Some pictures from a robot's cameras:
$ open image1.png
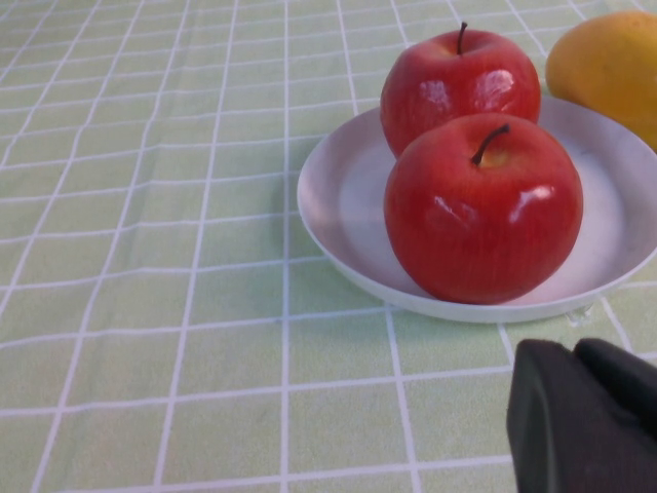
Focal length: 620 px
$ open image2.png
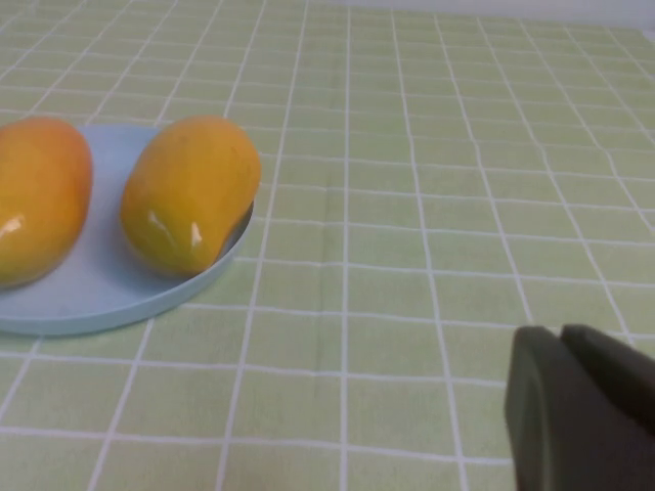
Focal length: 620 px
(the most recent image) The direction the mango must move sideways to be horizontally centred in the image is right.
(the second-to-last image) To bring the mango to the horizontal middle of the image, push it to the left.
